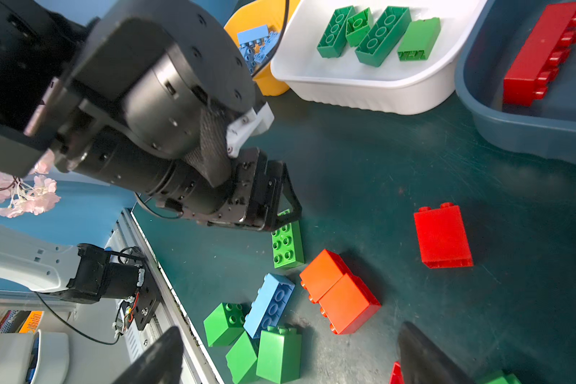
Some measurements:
> In the image from the wrist camera, what shift lines the gripper up on the white plastic tub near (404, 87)? I need it in metres. Number only. Use signs: + is right and down.
[0.109, -0.073]
> In the image from the wrist camera, what shift lines the gripper up on the long red lego near (543, 53)? I need it in metres. Number only. Positive means right and down.
[0.197, -0.097]
> What's the spacing between the jaw tips and the light blue lego near (276, 289)? I need it in metres. Number only.
0.175
> how far do I still have to push forward to be even with the white plastic tub
I need it in metres. Number only.
0.172
> please estimate depth for the long red lego near (543, 53)
I need it in metres. Number only.
0.181
